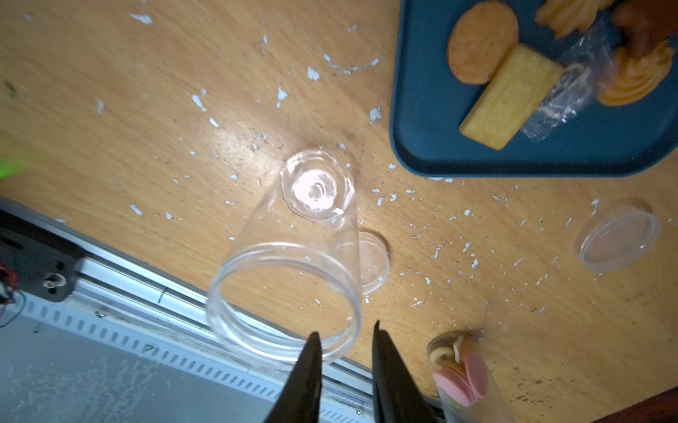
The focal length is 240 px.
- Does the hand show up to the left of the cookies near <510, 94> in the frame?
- Yes
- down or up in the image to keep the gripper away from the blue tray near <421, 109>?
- Down
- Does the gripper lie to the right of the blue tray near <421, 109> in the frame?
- No
